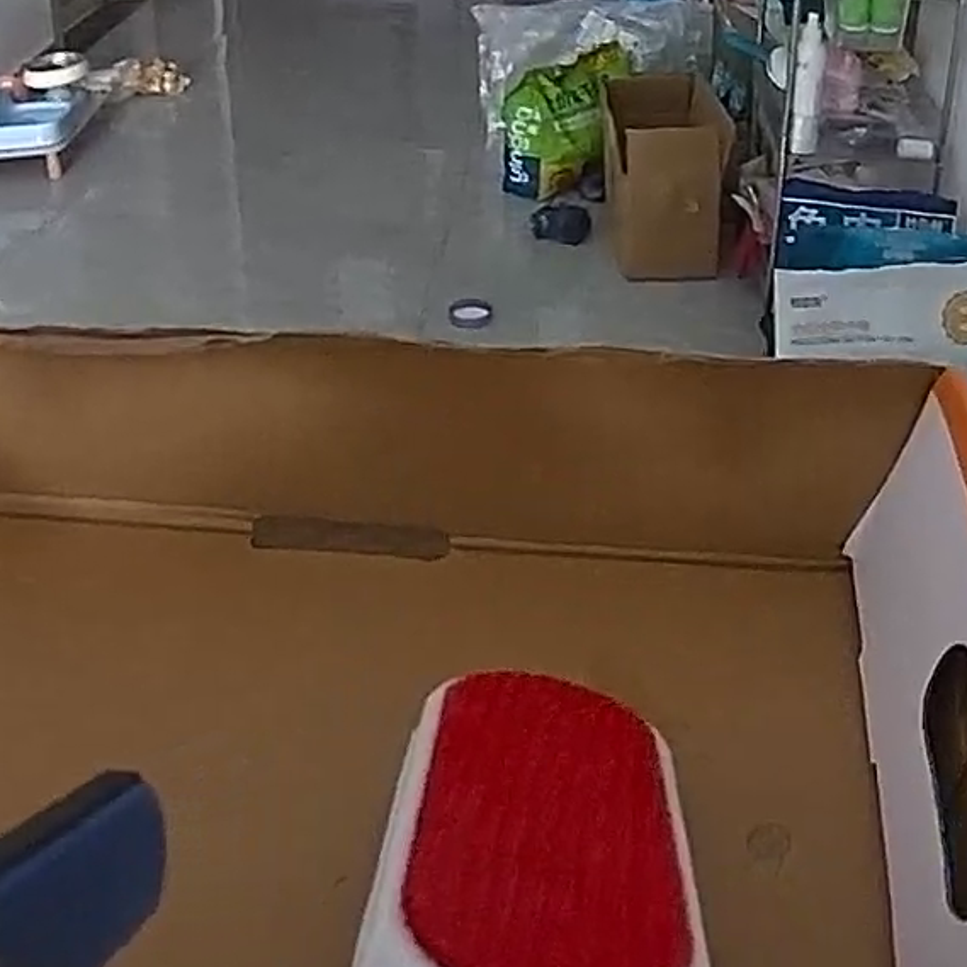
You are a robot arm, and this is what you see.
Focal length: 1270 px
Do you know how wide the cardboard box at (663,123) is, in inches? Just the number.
7.6
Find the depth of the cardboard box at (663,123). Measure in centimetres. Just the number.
217.2
